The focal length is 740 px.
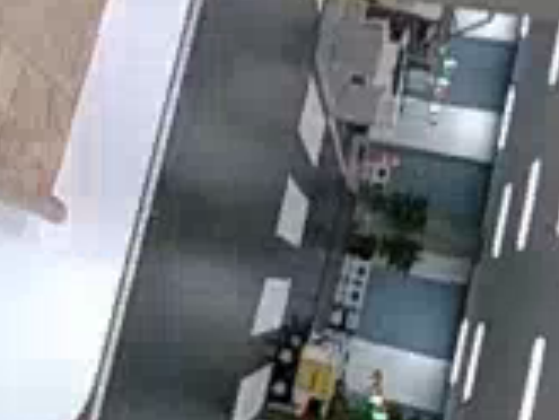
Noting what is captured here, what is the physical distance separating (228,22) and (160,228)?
1.152 m

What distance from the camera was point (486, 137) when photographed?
14.909 meters

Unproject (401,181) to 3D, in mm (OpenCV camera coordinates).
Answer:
(2321, -590, 15184)

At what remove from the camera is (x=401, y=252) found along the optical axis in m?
15.020

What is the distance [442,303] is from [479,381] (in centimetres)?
338.1

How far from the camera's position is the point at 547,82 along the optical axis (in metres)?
11.402

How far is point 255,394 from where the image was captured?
7.566 metres

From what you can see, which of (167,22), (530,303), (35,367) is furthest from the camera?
(530,303)

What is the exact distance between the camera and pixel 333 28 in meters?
7.107

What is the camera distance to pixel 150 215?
10.503 ft

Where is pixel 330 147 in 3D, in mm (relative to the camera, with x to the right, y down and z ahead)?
(578, -776, 9234)

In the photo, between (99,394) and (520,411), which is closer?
(99,394)

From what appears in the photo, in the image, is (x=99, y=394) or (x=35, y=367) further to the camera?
(x=99, y=394)

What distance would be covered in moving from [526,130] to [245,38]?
29.333ft

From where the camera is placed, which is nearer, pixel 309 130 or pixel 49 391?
pixel 49 391

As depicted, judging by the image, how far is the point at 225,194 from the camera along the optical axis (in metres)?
4.469

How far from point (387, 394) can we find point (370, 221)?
335.1cm

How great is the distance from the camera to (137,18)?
0.455 metres

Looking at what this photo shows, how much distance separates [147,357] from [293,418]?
517.7 cm

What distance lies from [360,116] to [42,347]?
8062mm

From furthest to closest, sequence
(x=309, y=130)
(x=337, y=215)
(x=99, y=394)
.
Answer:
(x=337, y=215), (x=309, y=130), (x=99, y=394)

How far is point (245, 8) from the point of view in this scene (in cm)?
400.0

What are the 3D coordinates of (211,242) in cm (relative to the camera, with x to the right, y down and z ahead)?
(-41.7, 19.0, 439.5)
